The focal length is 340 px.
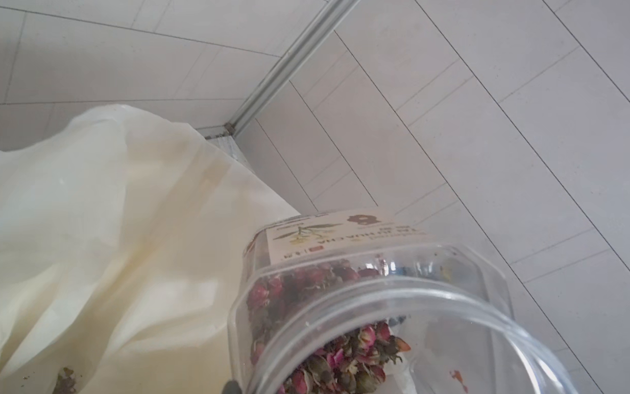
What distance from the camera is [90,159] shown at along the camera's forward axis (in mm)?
134

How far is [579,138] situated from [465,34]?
0.760 feet

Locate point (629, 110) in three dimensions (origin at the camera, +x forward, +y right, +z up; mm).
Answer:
(596, 444, 118)

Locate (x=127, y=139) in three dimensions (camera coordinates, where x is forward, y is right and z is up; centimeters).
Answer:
(16.1, -9.6, 2.8)

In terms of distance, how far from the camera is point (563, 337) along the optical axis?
2.295ft

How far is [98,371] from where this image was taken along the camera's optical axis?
10.47 inches

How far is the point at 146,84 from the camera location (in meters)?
0.497

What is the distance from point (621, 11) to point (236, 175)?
0.631 metres

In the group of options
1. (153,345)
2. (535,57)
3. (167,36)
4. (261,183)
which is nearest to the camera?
(261,183)

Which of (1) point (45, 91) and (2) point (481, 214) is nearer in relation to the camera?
(1) point (45, 91)

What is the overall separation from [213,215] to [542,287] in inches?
26.39

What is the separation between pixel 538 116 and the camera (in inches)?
25.01

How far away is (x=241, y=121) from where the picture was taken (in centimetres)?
82.2

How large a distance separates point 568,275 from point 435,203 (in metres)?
0.228

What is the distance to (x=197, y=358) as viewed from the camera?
27.9cm

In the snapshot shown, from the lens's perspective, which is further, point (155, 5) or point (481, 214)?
point (481, 214)

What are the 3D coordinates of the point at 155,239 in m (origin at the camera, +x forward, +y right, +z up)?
(0.229, -0.115, -0.029)

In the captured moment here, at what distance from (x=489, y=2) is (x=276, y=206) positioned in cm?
57.0

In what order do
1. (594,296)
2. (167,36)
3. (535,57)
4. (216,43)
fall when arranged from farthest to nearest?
(594,296) > (535,57) > (216,43) > (167,36)

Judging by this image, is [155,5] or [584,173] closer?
[155,5]

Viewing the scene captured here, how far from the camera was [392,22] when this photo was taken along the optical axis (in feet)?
2.218

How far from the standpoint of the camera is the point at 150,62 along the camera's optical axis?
18.26 inches

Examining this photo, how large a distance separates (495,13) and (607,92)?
193mm
